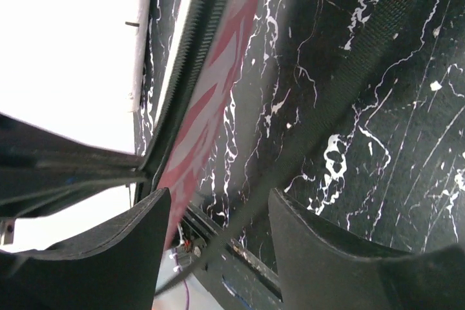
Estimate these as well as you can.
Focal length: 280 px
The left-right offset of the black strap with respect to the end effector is 9.8 centimetres to the right.
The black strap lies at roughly 27.1 centimetres from the camera.
